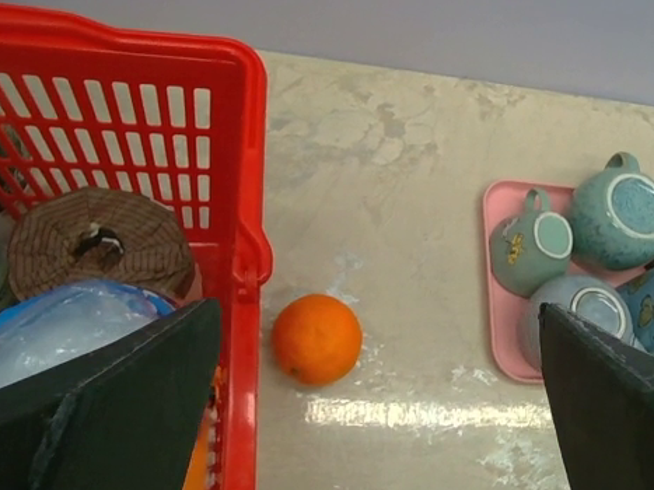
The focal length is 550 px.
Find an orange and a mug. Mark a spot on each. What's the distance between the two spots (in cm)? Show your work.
Orange: at (317, 336), depth ≈ 43.5 cm
Mug: at (531, 242), depth ≈ 53.0 cm
Difference in the image plane ≈ 20.5 cm
Depth difference = 53.0 - 43.5 = 9.5 cm
Straight-line distance = √(difference in the image plane² + depth difference²) = √(20.5² + 9.5²) = 22.6 cm
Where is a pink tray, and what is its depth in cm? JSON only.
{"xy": [503, 198], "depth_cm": 60.9}
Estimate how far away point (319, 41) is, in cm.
61.3
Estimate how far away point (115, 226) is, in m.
0.383
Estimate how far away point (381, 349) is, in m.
0.514
